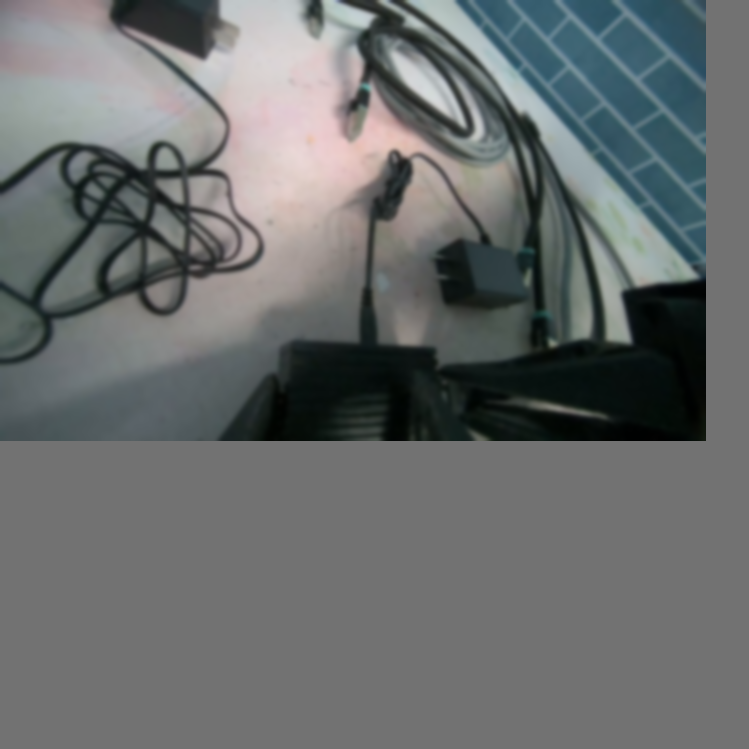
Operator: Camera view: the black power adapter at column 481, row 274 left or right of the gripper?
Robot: right
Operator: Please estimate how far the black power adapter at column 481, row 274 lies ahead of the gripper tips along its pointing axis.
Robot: 2.5 inches
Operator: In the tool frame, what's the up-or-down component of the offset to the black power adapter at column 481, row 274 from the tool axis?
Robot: up 0.1 inches
